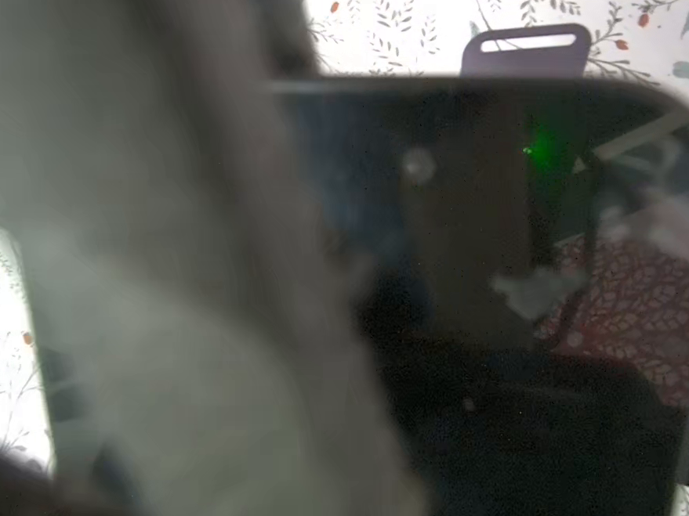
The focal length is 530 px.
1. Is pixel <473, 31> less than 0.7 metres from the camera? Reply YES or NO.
YES
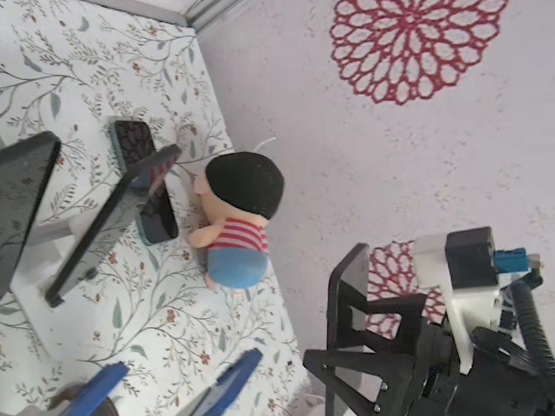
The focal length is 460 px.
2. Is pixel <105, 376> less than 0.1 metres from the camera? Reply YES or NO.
NO
